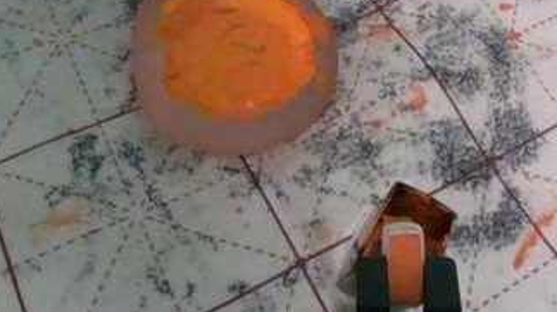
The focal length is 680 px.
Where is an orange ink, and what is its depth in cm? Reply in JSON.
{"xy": [237, 45], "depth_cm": 31.7}
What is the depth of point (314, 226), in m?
0.28
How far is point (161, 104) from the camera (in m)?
0.29
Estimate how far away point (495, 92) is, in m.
0.33
